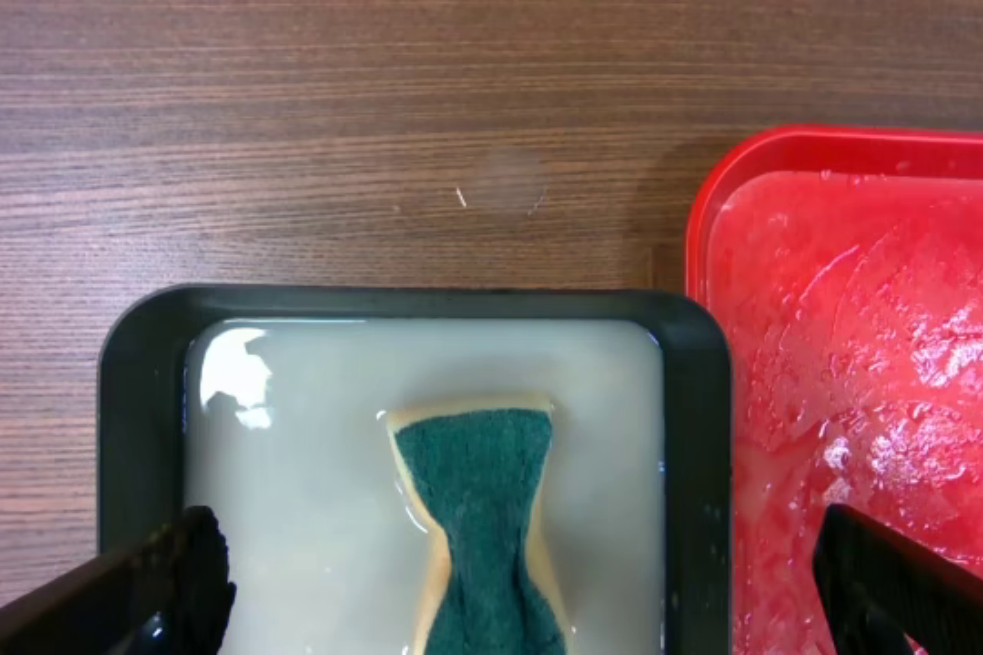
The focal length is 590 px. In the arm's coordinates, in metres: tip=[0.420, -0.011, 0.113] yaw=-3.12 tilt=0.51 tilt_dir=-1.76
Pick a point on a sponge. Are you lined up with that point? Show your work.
Sponge: at (470, 444)
Spot straight below the gripper: (483, 448)
Error right in the image ≈ -0.004 m
Error up in the image ≈ 0.001 m
Image right, in the arm's axes = (cos(yaw), sin(yaw)) = (cos(-3.12), sin(-3.12)) = (-1.000, -0.022)
Image up, in the arm's axes = (-sin(yaw), cos(yaw)) = (0.022, -1.000)
Move = error right * image right + error up * image up = -0.004 * (-1.000, -0.022) + 0.001 * (0.022, -1.000) = (0.004, -0.001) m
Goal = tip + move = (0.420, -0.011) + (0.004, -0.001) = (0.424, -0.012) m
Length of the move = sqrt(0.004^2 + (-0.001)^2) = 0.004 m
Lined up (within 0.02 m)? 0.004 < 0.02, so yes
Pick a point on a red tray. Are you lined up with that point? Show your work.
Red tray: at (894, 248)
Spot straight below the gripper: (483, 448)
Error right in the image ≈ 0.167 m
Error up in the image ≈ 0.074 m
Image right, in the arm's axes = (cos(yaw), sin(yaw)) = (cos(-3.12), sin(-3.12)) = (-1.000, -0.022)
Image up, in the arm's axes = (-sin(yaw), cos(yaw)) = (0.022, -1.000)
Move = error right * image right + error up * image up = 0.167 * (-1.000, -0.022) + 0.074 * (0.022, -1.000) = (-0.165, -0.078) m
Goal = tip + move = (0.420, -0.011) + (-0.165, -0.078) = (0.255, -0.089) m
Length of the move = sqrt((-0.165)^2 + (-0.078)^2) = 0.183 m
Lined up (within 0.02 m)? 0.183 >= 0.02, so no
